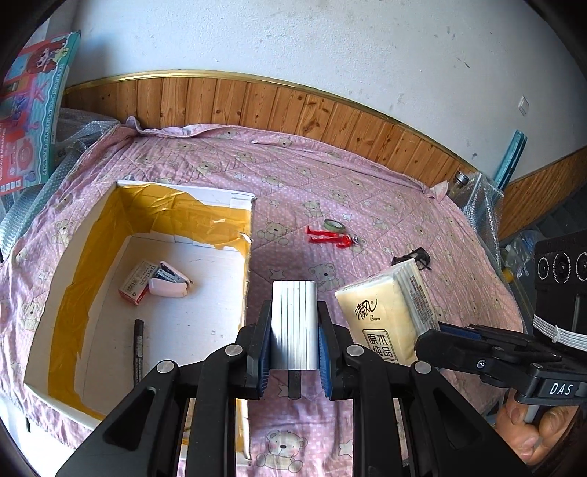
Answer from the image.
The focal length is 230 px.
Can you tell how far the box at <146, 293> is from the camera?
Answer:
27.9 centimeters
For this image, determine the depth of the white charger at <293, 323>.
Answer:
9.8 centimeters
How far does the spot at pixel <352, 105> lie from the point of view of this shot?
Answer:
59.9 centimeters
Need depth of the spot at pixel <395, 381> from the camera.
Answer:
6.5 centimeters
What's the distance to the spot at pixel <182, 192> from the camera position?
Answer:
28.4 centimeters
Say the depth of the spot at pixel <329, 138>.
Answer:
68.9 centimeters
